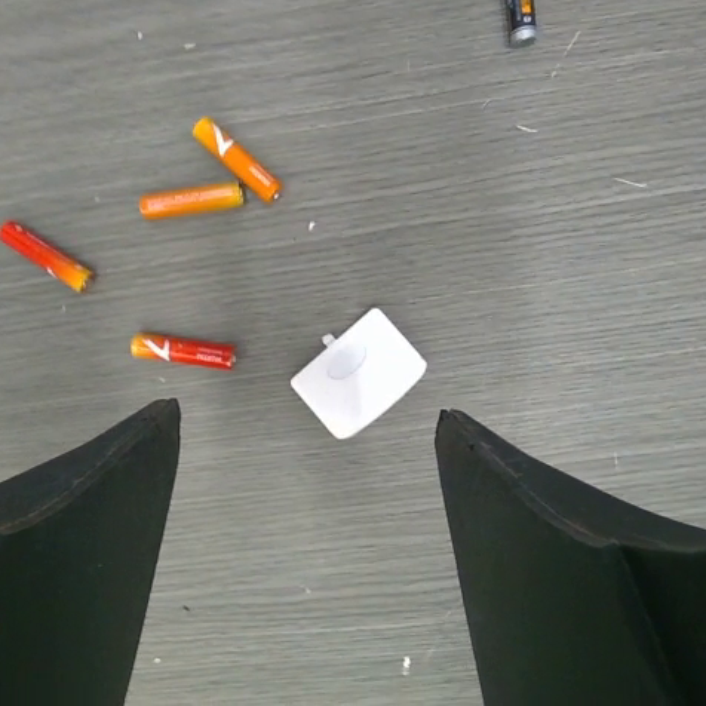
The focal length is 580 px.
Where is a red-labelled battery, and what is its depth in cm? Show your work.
Pixel: (147, 346)
Edge pixels: (130, 343), (235, 358)
Size in the image = √((235 − 130)² + (358 − 343)²) = 106 px
Real size ≈ 4.4 cm
Distance = focal length × real size ÷ size in the image = 580 × 4.4 ÷ 106 = 24.1 cm
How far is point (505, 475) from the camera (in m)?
0.098
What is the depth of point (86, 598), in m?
0.093
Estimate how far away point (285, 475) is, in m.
0.248
